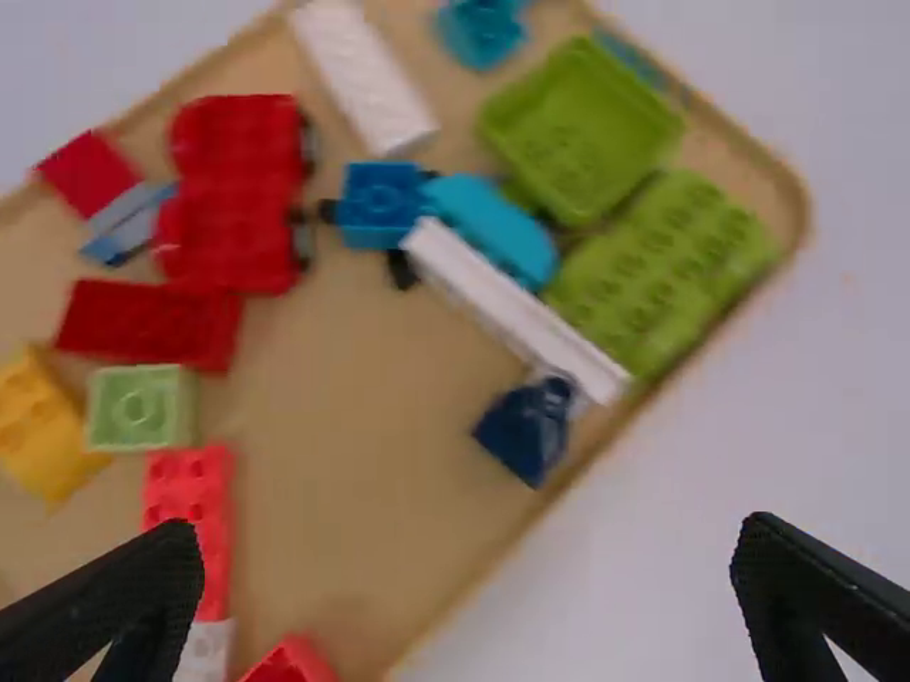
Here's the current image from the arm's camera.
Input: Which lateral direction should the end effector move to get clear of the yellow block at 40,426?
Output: right
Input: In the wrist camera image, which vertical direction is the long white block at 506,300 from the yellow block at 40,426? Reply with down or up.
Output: up
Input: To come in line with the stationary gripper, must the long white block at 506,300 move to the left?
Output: yes
